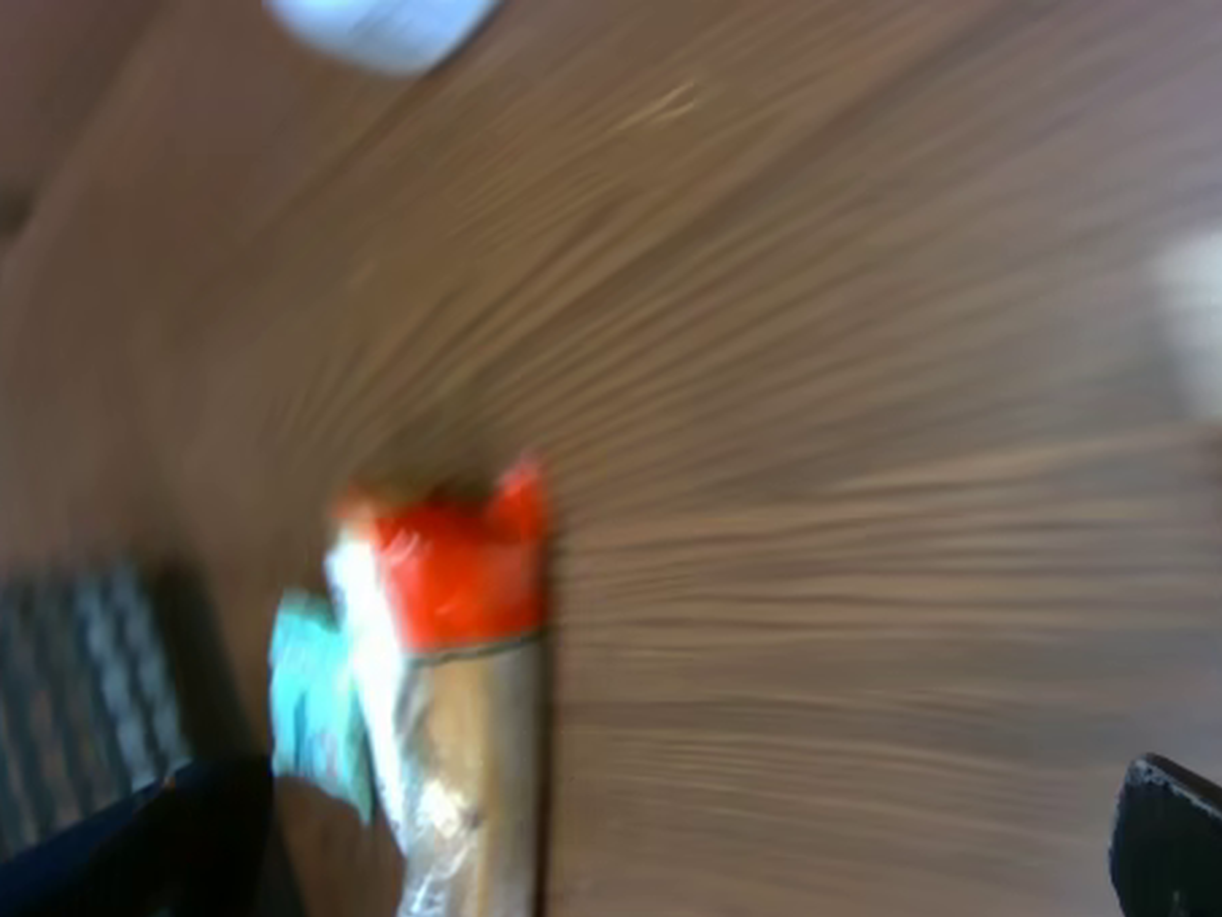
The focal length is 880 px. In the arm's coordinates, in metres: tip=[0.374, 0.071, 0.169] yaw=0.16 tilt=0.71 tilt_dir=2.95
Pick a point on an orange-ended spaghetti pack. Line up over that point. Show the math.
Orange-ended spaghetti pack: pixel (438, 556)
Where the gripper would land: (1112, 510)
Gap right in the picture ≈ -0.240 m
Gap up in the picture ≈ -0.048 m
Picture right, in the arm's axes = (cos(yaw), sin(yaw)) = (cos(0.16), sin(0.16)) = (0.987, 0.159)
Picture up, in the arm's axes = (-sin(yaw), cos(yaw)) = (-0.159, 0.987)
Move = gap right × picture right + gap up × picture up = -0.240 × (0.987, 0.159) + (-0.048) × (-0.159, 0.987) = (-0.229, -0.086) m
New position = tip + move = (0.374, 0.071) + (-0.229, -0.086) = (0.145, -0.015) m
Length of the move = √((-0.229)² + (-0.086)²) = 0.245 m
Lined up before moving (within 0.02 m)? 0.245 ≥ 0.02, so no
